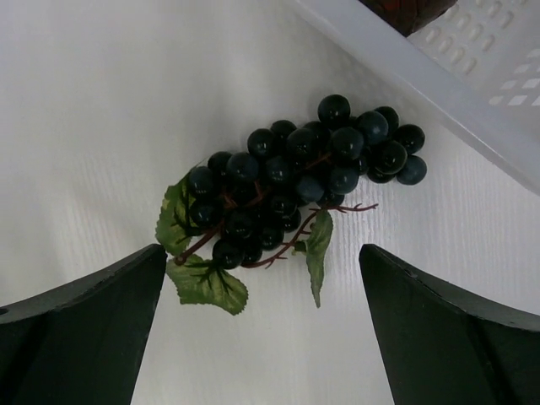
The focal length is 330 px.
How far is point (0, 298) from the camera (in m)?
0.23
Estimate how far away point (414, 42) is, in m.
0.19
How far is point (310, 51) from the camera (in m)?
0.20
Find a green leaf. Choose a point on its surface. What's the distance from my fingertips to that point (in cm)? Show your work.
Where the fingertips would meet: pixel (261, 250), depth: about 14.9 cm
Green leaf: pixel (201, 283), depth: about 17.9 cm
Forward = object depth - fingertip depth = 17.9 - 14.9 = 3.0 cm
Right of the fingertips: about -3.4 cm
Down from the fingertips: about 2.2 cm
Distance = sqrt(forward^2 + right^2 + down^2) = sqrt(3.0^2 + (-3.4)^2 + 2.2^2) = 5.0 cm
